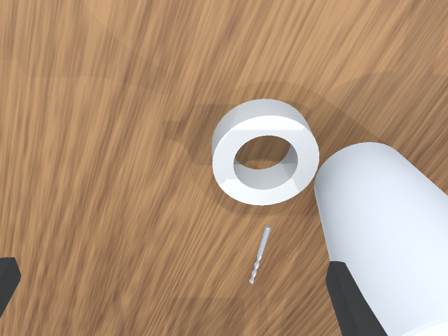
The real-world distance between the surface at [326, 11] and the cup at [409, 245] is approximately 10.4 centimeters.
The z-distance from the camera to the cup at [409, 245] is 13.9 centimeters.
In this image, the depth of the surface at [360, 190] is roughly 17.6 centimeters.
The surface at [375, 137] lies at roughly 20.8 centimeters from the camera.
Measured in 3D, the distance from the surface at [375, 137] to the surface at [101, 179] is 15.2 centimeters.
